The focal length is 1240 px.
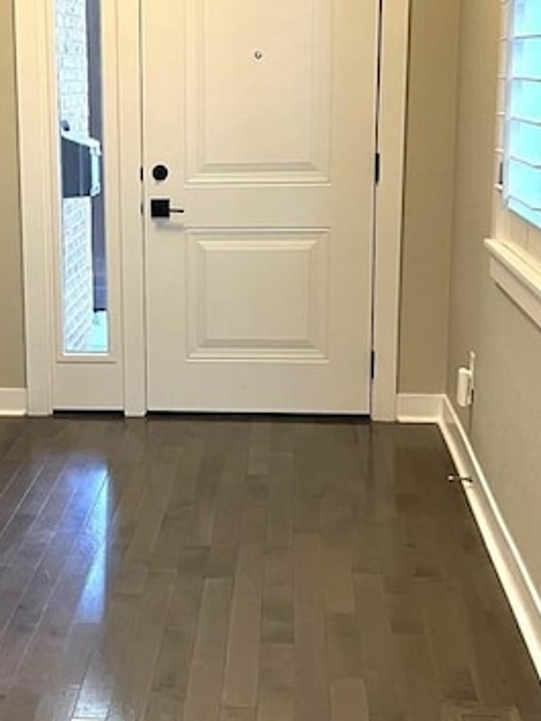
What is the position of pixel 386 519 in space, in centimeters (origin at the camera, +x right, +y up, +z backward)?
(36, -50, -399)

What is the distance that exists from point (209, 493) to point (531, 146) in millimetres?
1608

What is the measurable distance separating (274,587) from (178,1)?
2.40 metres

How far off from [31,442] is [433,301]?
5.47 feet

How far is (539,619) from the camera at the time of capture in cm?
311

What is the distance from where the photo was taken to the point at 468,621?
330 centimetres

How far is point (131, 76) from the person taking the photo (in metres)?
4.79

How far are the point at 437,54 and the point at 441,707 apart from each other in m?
2.71

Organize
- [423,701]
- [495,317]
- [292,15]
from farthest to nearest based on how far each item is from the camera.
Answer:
[292,15]
[495,317]
[423,701]

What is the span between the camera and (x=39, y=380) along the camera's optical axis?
16.6ft

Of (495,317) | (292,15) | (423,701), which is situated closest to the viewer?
(423,701)

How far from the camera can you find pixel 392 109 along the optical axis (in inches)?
189

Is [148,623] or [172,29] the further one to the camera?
[172,29]

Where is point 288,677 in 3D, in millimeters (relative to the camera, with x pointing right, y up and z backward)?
(39, -748, -2985)

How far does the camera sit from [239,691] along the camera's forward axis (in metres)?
2.91

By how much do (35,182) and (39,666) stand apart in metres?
2.40

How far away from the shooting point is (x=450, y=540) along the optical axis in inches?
151

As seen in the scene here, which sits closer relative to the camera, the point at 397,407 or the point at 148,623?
the point at 148,623

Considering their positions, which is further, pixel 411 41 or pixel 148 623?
pixel 411 41

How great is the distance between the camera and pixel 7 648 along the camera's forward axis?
3079 mm

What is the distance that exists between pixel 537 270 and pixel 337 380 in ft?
6.24

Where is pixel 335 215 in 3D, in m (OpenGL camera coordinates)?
(0.25, 0.57, -4.92)

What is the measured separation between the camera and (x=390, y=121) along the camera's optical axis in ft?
15.8
